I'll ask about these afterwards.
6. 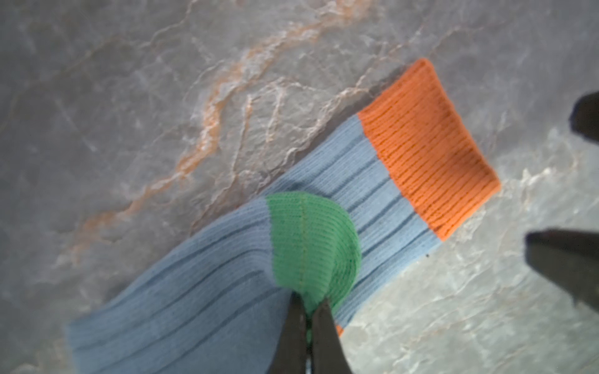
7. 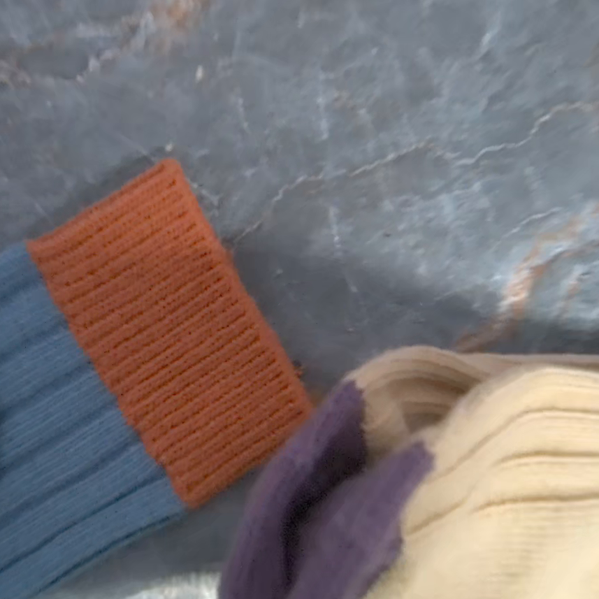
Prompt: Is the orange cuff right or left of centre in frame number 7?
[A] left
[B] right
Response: A

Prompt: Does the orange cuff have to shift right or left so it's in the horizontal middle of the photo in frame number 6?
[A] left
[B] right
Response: A

